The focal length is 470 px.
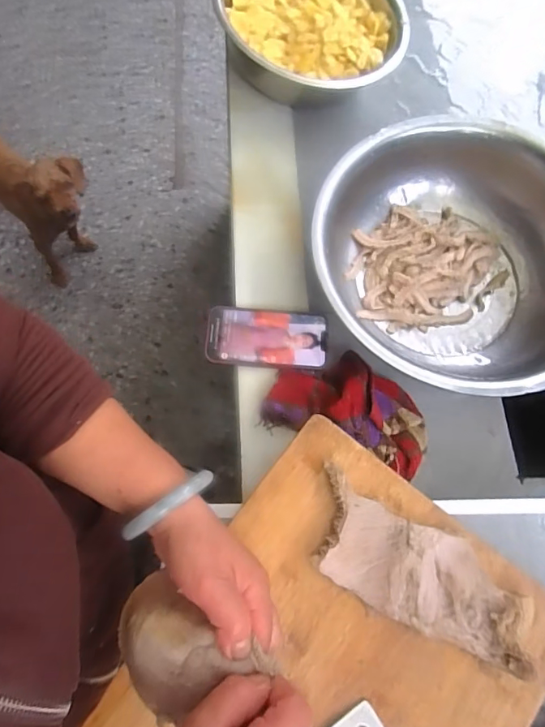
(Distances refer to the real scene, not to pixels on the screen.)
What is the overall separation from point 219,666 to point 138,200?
1.38 meters

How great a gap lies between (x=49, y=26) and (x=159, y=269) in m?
1.03

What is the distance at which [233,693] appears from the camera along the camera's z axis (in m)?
0.28

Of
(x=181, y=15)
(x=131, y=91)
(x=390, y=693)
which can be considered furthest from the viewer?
(x=181, y=15)

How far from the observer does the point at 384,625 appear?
1.457 ft

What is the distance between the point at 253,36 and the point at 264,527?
636 millimetres

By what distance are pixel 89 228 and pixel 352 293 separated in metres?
1.05

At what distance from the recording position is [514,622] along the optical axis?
0.43 meters

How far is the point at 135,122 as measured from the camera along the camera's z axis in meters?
1.49

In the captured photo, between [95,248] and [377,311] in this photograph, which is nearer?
[377,311]

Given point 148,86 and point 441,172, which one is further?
point 148,86

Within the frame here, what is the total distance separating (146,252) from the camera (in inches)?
54.28

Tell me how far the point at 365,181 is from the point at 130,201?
3.347 feet

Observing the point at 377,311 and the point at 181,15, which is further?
the point at 181,15

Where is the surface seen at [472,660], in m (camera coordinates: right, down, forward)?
(0.179, 0.268, 0.440)

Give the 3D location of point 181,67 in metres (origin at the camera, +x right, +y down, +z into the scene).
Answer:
(-0.365, -1.179, 1.818)

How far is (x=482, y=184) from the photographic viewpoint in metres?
0.63

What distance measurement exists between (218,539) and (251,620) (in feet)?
0.17

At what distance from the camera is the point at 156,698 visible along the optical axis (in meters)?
0.31

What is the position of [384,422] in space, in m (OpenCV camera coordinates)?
(0.123, 0.065, 0.532)

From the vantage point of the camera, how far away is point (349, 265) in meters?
0.62

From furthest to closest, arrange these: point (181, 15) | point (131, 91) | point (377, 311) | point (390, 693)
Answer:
point (181, 15)
point (131, 91)
point (377, 311)
point (390, 693)

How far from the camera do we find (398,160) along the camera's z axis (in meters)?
0.62
